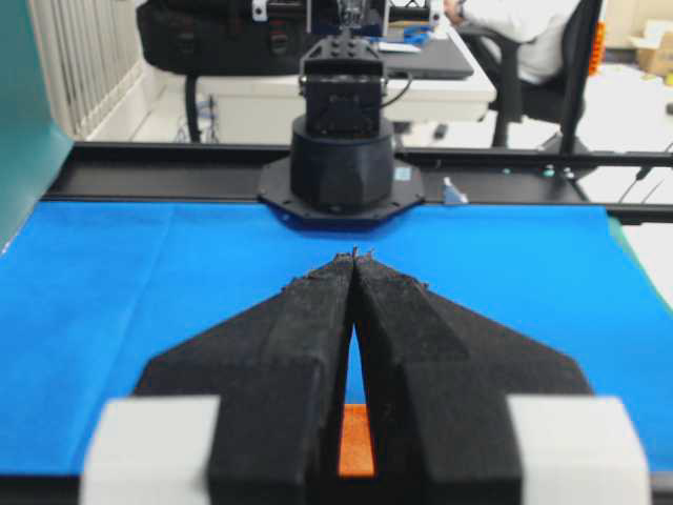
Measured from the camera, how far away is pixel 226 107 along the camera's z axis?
52.93 inches

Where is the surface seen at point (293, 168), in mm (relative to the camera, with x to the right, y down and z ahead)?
(-36, -94, 794)

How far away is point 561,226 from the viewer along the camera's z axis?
0.776 metres

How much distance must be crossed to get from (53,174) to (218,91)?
1.690ft

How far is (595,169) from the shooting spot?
0.913 m

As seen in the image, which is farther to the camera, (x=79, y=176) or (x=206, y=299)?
(x=79, y=176)

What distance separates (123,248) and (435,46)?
104.7 centimetres

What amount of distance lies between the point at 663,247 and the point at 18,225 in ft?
2.413

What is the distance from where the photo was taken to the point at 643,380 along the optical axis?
0.545 meters

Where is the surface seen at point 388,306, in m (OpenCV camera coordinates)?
(0.010, 0.009, 0.107)

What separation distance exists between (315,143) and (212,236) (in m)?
0.156

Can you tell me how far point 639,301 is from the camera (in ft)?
2.119

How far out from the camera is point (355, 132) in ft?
2.448

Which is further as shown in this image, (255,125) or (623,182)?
(255,125)

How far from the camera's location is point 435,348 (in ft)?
0.285

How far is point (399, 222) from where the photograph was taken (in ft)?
2.577

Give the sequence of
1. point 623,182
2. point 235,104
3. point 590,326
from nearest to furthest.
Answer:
point 590,326
point 623,182
point 235,104

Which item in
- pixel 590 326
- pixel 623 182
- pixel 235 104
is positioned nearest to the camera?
pixel 590 326

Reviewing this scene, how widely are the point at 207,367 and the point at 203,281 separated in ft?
1.989

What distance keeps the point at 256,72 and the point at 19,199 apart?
62.9 centimetres

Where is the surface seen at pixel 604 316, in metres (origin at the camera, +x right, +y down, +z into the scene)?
(0.262, 0.064, 0.624)

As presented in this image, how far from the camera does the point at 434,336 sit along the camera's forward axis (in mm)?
92

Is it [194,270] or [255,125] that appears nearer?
[194,270]
